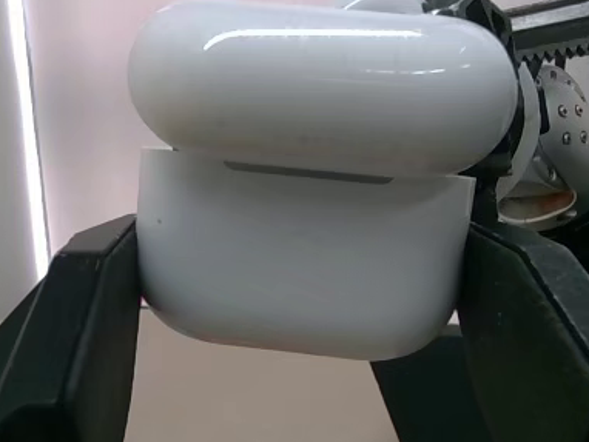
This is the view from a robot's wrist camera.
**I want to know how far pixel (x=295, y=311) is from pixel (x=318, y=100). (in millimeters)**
33

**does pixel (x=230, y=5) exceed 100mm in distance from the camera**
No.

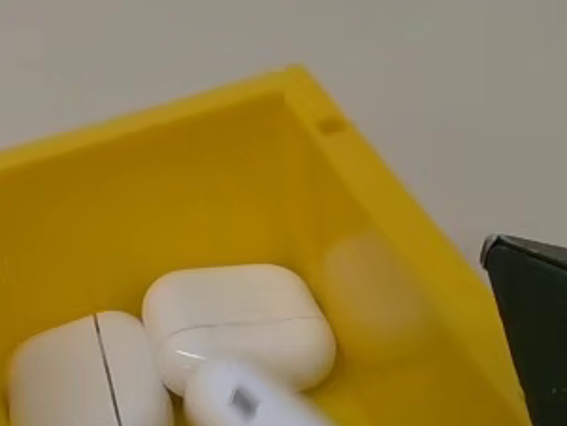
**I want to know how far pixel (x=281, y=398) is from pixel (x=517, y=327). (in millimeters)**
85

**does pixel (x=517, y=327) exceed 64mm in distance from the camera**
Yes.

